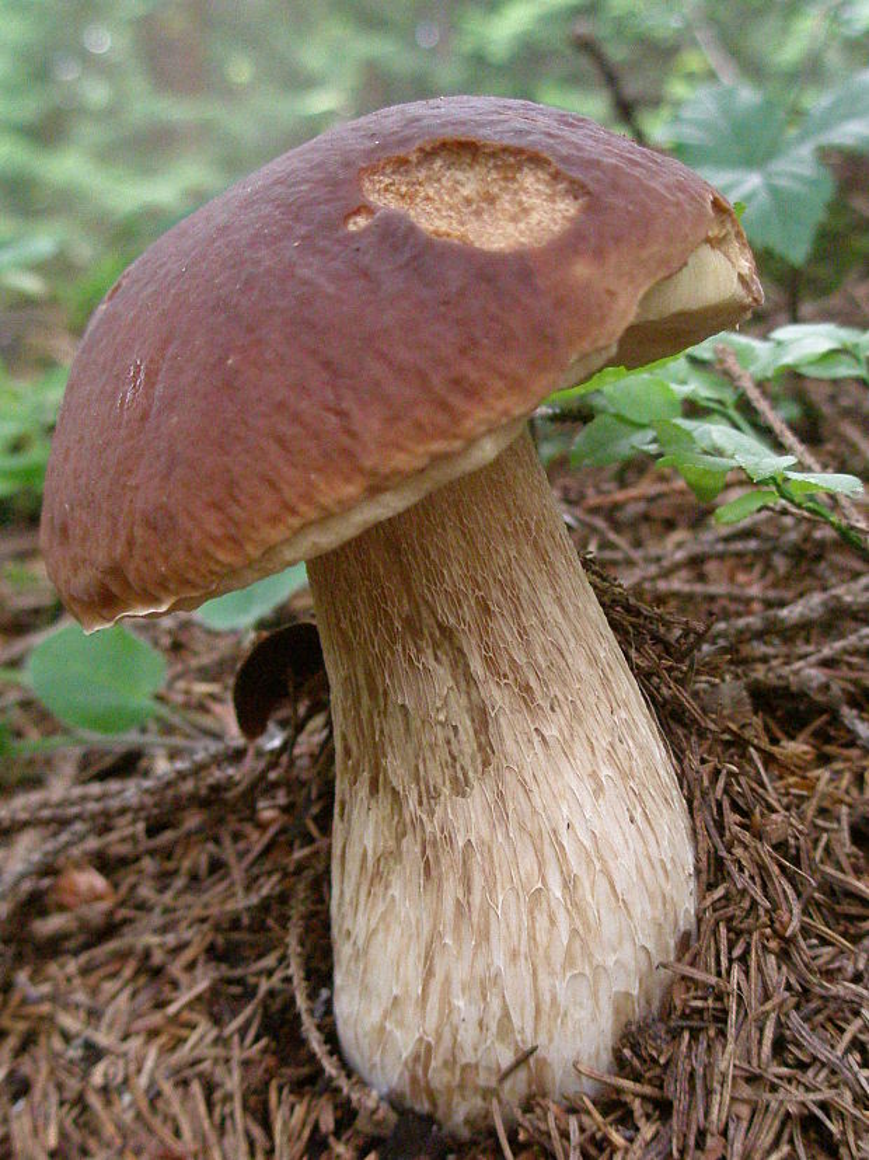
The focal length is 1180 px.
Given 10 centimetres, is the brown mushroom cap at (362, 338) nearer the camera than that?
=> No
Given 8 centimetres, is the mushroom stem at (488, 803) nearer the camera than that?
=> No
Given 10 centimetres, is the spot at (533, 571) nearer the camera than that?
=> No
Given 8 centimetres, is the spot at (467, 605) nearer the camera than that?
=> No
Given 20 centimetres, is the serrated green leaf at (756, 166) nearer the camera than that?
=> No
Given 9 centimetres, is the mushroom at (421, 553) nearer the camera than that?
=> No
